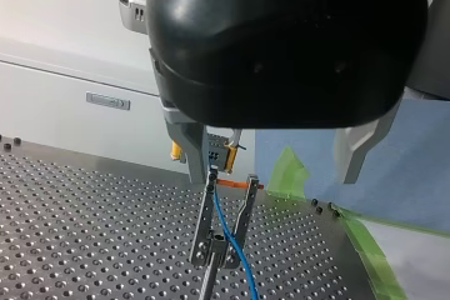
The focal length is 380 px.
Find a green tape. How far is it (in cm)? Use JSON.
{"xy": [290, 174], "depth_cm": 67.7}
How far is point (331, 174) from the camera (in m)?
0.89
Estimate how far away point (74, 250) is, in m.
0.39
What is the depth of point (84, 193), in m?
0.51
